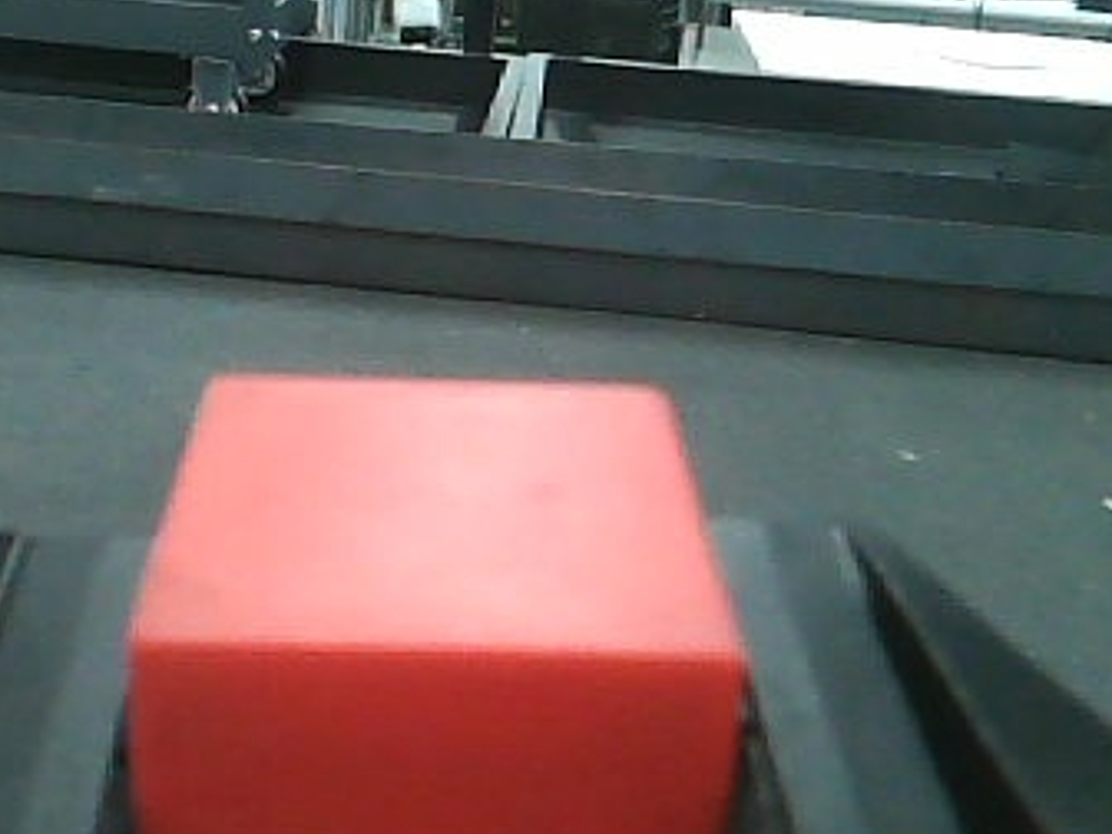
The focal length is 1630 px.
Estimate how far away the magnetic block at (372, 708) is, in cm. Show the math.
Physical span ~ 3.1 cm
Edge pixels: (130, 708), (739, 708)
Span in the image = 739 - 130 = 609 px
Depth = focal length * physical span / span in the image = 1630 * 3.1 / 609 = 8.3 cm
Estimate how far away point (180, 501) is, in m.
0.096
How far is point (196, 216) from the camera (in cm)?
101.7
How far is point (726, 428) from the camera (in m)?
0.852
